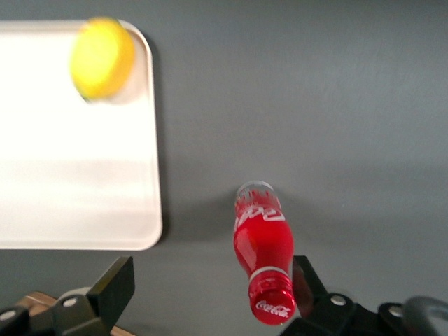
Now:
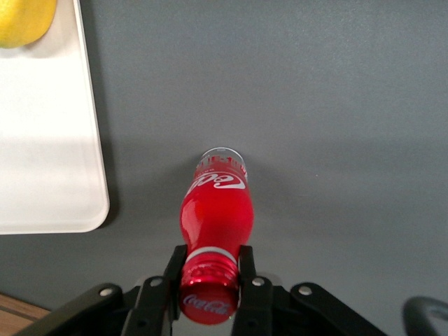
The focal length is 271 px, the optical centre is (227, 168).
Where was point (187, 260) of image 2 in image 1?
[253, 277]
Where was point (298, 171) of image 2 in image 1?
[326, 202]
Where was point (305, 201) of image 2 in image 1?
[333, 229]
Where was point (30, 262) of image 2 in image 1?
[89, 274]
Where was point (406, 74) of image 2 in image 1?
[423, 119]
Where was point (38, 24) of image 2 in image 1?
[120, 81]
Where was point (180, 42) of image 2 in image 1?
[229, 92]
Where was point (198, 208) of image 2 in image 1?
[253, 236]
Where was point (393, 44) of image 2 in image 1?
[411, 94]
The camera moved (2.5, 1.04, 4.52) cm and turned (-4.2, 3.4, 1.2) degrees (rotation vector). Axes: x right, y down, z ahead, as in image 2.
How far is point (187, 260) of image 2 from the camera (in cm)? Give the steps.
Same point in image 1: (253, 277)
Lens distortion: small
Corrected for the turn = (253, 277) rotated by (4.2, -3.4, -1.2) degrees = (238, 254)
Disparity in x = 238 − 187 = 51 px
Pixels from centre = 238 − 227 = 11 px
Depth = (focal length × move right − pixels from centre × move ahead) / disparity = (271 × 2.5 − 11 × 4.52) / 51 = (677.5 − 49.72) / 51 = 627.78 / 51 = 12.3 cm
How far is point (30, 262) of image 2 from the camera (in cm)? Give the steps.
Same point in image 1: (89, 274)
Lens distortion: small
Corrected for the turn = (89, 274) rotated by (4.2, -3.4, -1.2) degrees = (74, 258)
Disparity in x = 74 − 30 = 44 px
Pixels from centre = 74 − 227 = -153 px
Depth = (focal length × move right − pixels from centre × move ahead) / disparity = (271 × 2.5 − (-153) × 4.52) / 44 = (677.5 − (-691.56)) / 44 = 1369.06 / 44 = 31.1 cm
